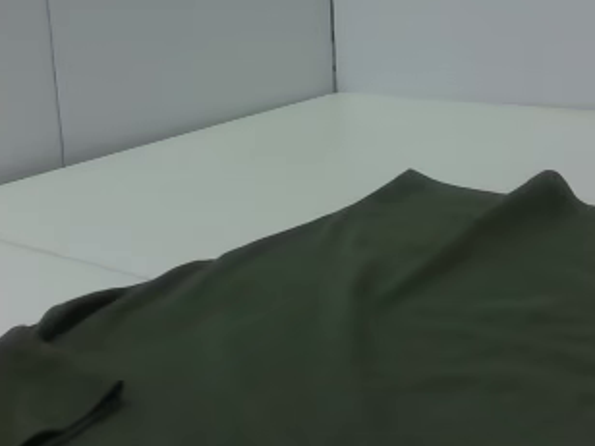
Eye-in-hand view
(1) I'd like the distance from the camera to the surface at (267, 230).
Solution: 86 centimeters.
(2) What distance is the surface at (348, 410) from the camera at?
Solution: 55 centimeters.
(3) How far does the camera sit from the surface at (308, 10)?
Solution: 135 centimeters.
